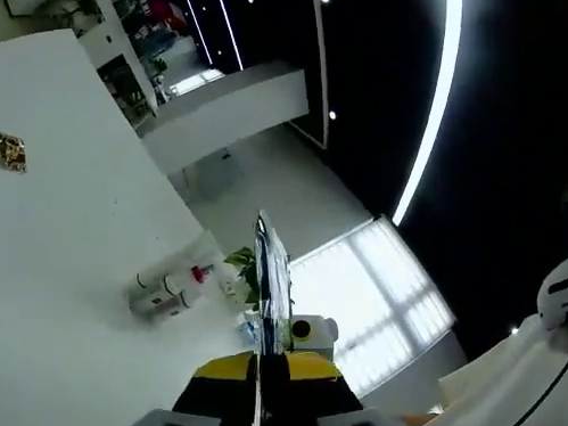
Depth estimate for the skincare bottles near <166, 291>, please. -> about 0.32 metres
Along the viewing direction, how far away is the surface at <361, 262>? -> about 2.69 metres
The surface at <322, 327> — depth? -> about 0.26 metres
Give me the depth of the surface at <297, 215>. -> about 3.03 metres
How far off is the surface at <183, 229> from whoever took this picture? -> about 0.95 metres
